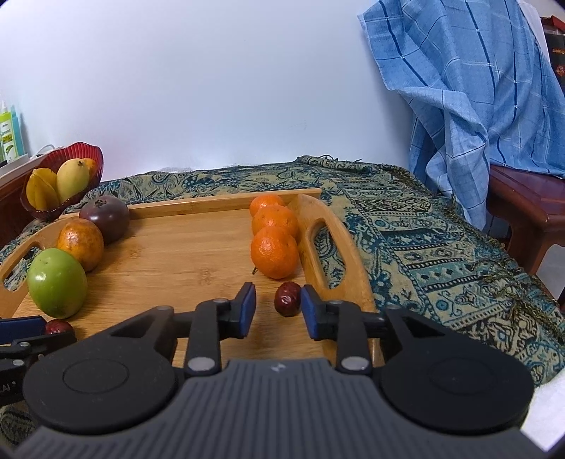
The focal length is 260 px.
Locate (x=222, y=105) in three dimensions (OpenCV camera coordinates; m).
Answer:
(-0.142, -0.289, 0.579)

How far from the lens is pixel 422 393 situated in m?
0.042

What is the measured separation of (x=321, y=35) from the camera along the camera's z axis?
0.509m

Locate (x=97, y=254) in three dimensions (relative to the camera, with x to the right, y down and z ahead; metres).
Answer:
(-0.179, 0.028, 0.211)

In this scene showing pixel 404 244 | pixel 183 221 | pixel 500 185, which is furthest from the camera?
pixel 500 185

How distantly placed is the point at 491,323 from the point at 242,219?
0.905ft

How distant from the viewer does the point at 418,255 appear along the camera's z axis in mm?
243

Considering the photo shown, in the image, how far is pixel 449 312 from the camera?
175 millimetres

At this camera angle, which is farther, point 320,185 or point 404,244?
point 320,185

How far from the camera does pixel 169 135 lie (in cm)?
60.0

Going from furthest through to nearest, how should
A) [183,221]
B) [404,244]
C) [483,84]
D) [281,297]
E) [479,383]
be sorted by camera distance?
1. [483,84]
2. [183,221]
3. [404,244]
4. [281,297]
5. [479,383]

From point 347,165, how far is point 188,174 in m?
0.304

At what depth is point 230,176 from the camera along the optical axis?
486 mm

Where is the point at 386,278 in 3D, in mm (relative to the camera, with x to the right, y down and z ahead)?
(92, 46, 214)

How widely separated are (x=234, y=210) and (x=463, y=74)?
21.52 inches

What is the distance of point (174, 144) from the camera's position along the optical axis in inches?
24.15

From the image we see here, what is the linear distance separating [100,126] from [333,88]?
0.628 m

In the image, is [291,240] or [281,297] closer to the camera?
[281,297]

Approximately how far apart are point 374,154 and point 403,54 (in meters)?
0.286

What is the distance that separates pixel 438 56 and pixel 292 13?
14.08 inches

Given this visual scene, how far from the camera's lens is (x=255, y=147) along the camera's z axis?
636 mm

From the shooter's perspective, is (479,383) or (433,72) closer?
(479,383)

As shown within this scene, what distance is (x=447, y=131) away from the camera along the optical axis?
43.5 cm
